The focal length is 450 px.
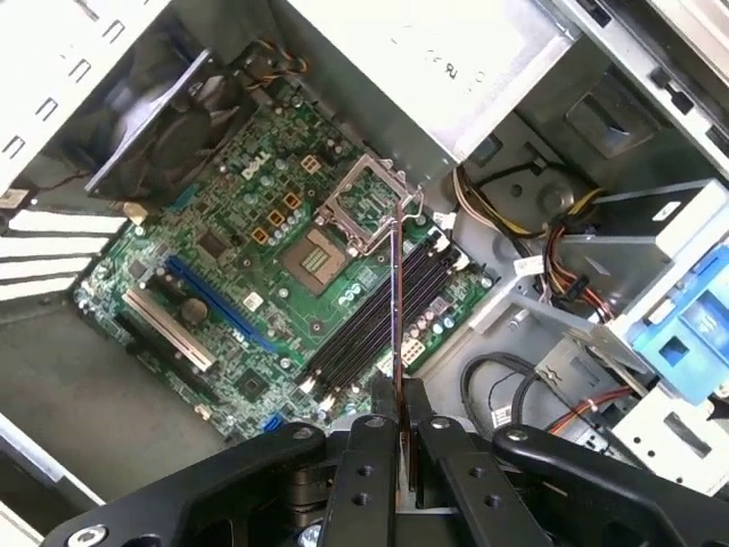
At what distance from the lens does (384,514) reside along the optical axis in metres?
0.078

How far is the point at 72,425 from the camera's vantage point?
26.9cm

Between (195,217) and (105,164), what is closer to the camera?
(105,164)

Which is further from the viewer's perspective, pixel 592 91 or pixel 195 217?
pixel 195 217

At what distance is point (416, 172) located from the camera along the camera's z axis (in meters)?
0.297

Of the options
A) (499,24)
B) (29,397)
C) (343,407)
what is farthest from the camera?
(343,407)

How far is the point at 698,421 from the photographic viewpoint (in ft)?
0.715

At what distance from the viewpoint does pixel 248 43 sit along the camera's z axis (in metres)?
0.274

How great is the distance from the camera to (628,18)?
0.632ft

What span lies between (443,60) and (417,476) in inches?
6.94

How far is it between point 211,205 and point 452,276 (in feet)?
0.646

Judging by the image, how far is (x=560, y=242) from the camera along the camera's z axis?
314 millimetres

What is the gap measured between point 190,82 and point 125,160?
0.049 metres

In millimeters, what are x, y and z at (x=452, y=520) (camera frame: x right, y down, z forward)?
(16, 45, 83)

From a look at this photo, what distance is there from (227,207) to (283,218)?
1.82 inches

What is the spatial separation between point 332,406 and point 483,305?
14.8 centimetres

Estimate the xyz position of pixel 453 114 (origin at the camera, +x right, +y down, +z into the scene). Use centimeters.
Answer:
(4.1, -7.6, 20.7)

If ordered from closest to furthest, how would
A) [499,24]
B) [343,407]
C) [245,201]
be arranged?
[499,24]
[245,201]
[343,407]

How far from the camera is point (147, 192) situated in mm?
262

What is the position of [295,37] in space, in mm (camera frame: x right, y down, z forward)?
(-38, -131, 243)

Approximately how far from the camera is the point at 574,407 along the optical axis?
320 mm

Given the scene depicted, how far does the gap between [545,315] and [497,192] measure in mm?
120

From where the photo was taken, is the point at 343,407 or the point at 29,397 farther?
the point at 343,407
